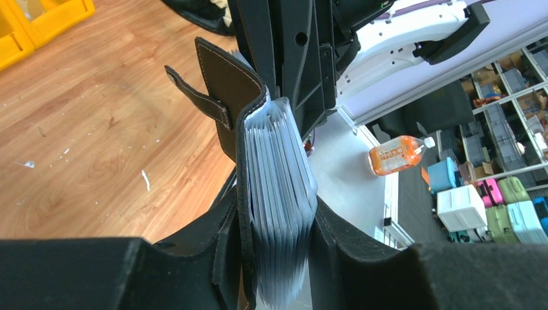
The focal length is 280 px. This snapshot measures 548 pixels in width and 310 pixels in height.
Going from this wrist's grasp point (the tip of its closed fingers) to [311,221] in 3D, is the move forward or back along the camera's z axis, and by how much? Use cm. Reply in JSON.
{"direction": "back", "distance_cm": 4.0}

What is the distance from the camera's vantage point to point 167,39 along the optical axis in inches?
21.62

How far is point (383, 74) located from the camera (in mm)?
506

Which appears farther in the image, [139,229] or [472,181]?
[472,181]

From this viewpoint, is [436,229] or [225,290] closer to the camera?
[225,290]

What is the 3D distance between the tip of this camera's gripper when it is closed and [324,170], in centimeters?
62.9

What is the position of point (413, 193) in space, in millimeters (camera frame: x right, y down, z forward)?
(1777, 468, 3655)

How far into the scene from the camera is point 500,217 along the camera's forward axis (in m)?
3.721

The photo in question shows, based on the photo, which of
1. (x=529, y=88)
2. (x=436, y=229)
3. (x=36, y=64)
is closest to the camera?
(x=36, y=64)

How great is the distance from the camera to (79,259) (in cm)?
3.3

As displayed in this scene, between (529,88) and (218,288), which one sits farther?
(529,88)

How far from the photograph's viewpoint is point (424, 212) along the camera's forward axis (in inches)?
145.03

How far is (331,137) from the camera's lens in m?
0.853

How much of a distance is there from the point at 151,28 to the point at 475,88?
596.1 cm

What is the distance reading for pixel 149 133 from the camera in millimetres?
454

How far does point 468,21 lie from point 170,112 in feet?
1.572

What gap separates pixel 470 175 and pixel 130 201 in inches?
199.88

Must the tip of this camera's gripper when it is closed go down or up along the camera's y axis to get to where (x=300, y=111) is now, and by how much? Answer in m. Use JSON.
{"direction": "up", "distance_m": 0.051}

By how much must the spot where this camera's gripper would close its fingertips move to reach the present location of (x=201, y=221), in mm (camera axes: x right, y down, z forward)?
(-26, 4, -53)

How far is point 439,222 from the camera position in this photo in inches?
156.00

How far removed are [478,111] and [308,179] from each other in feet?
19.071

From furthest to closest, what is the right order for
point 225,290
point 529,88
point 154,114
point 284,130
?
point 529,88 → point 154,114 → point 284,130 → point 225,290

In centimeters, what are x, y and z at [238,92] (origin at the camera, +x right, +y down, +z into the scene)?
(-2.3, -3.8, 16.2)

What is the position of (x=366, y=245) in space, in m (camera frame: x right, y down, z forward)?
(0.024, 0.024, 0.076)

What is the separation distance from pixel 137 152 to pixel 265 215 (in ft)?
1.286

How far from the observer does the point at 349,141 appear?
0.927 metres

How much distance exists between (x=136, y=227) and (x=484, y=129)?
5.729m
